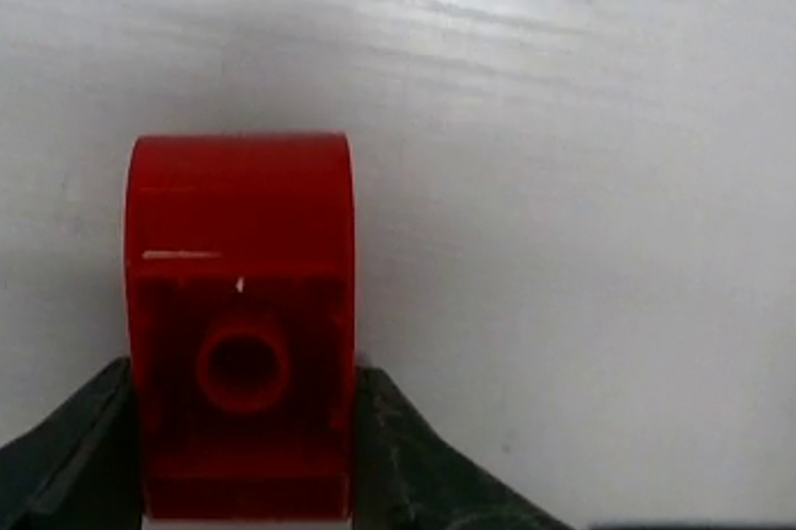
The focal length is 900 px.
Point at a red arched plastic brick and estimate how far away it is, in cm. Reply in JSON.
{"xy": [241, 222], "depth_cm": 12.3}
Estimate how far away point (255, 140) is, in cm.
12.7
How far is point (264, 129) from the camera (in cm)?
14.0
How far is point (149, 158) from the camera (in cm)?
12.4
